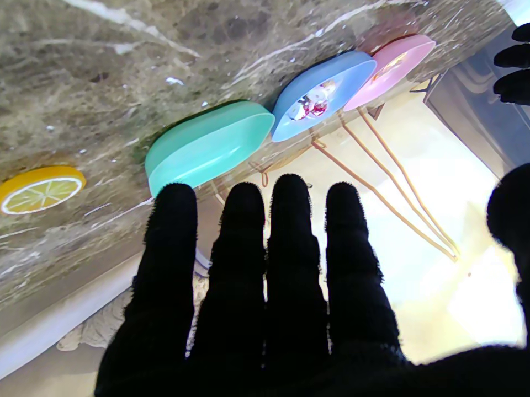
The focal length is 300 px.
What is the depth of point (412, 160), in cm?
81.8
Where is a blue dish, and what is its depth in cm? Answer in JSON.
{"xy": [312, 82], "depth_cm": 29.1}
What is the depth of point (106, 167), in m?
0.24
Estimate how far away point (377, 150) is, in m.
0.80
